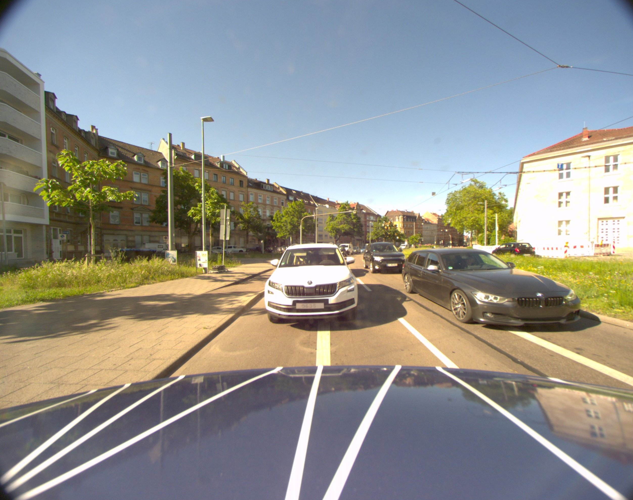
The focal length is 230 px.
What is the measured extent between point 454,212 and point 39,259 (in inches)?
2730

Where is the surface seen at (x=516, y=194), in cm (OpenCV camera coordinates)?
(4462, -1231, 5026)

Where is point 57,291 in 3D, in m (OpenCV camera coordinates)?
(-8.48, 1.38, 7.74)

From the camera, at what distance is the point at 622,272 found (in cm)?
860

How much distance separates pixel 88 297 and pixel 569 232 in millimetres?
43645

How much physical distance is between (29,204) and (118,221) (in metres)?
14.7

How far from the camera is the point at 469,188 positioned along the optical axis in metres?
53.9

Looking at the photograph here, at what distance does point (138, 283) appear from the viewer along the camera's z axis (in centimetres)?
891

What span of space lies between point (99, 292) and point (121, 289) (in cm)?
61

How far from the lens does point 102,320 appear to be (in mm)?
5167

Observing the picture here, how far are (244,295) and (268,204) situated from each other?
5629 centimetres

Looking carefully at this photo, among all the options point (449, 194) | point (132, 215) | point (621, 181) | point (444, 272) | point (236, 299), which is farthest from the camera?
point (449, 194)

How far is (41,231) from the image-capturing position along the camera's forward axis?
24188 millimetres

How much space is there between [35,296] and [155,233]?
1591 inches

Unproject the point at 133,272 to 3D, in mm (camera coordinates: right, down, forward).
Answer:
(-7567, 937, 9730)

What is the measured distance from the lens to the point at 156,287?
903cm

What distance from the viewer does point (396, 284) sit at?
30.6 ft

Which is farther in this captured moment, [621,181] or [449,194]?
[449,194]

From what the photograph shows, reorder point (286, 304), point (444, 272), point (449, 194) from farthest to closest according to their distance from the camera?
point (449, 194) > point (444, 272) > point (286, 304)

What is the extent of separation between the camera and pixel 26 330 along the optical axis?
4.46m

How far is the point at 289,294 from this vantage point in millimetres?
4048

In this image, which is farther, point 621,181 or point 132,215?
point 132,215

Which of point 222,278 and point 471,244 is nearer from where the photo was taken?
point 222,278
